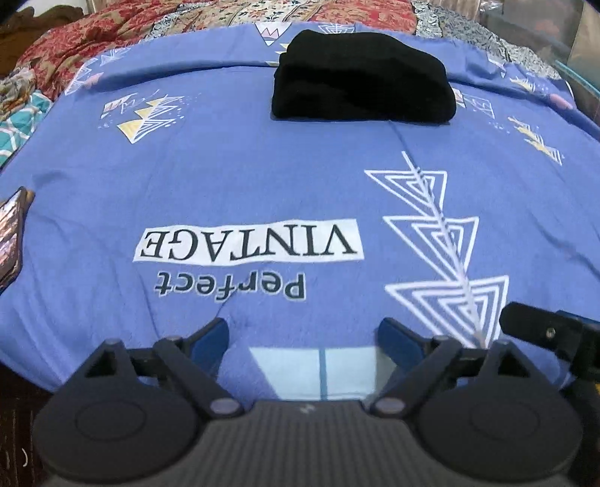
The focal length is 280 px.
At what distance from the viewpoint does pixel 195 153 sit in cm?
25.1

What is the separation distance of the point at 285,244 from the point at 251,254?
0.024 m

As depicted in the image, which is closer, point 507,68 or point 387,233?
point 387,233

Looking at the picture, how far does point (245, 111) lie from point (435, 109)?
0.766 feet

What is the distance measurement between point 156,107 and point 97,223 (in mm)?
224

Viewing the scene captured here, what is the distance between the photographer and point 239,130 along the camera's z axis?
277mm

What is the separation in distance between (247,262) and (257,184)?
0.079m

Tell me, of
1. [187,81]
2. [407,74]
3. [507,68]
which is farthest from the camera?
[507,68]

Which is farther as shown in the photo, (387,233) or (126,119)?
(126,119)

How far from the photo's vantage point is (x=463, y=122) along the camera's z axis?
1.009ft

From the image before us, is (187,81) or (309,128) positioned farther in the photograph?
(187,81)

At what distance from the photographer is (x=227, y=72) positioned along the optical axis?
39.8cm

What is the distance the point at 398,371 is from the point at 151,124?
14.67 inches

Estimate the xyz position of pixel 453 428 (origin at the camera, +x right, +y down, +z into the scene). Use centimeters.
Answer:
(3.3, 3.8, 4.7)

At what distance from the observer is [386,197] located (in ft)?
0.713

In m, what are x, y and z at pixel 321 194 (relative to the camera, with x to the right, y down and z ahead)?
(0.012, -0.051, 0.219)

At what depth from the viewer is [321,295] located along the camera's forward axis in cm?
16.7

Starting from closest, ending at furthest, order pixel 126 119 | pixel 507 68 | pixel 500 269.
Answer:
pixel 500 269 < pixel 126 119 < pixel 507 68

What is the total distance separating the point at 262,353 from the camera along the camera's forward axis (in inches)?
5.77

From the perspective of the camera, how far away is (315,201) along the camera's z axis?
0.700 ft

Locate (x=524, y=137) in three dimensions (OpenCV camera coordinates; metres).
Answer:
(0.340, -0.188, 0.307)

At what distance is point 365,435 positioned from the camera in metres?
0.050

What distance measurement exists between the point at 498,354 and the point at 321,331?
0.099 m
